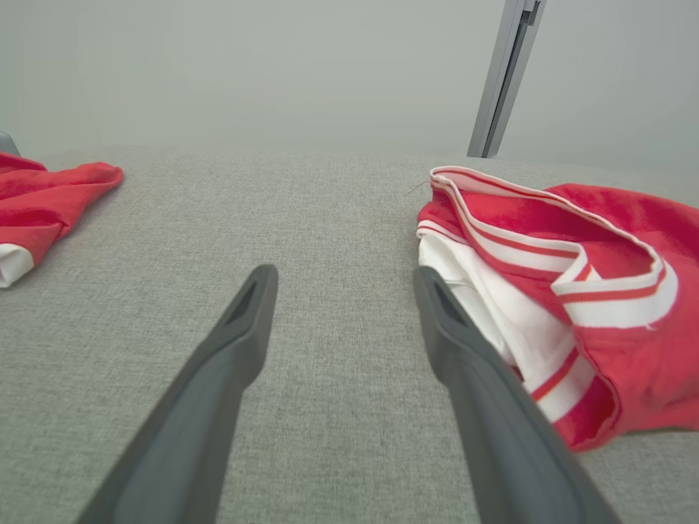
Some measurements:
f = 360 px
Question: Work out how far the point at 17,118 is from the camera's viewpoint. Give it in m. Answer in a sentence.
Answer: The point at 17,118 sits 0.712 metres from the camera.

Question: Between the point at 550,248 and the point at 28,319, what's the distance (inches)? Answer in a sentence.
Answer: Going straight from the point at 550,248 to the point at 28,319 covers 11.0 inches.

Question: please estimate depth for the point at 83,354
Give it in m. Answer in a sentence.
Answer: The point at 83,354 lies at roughly 0.180 metres from the camera.

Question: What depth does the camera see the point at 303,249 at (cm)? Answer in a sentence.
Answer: The camera is separated from the point at 303,249 by 24.2 centimetres.

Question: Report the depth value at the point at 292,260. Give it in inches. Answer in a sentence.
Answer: From the lens, the point at 292,260 is about 9.2 inches away.

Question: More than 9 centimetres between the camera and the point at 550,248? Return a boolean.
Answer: true

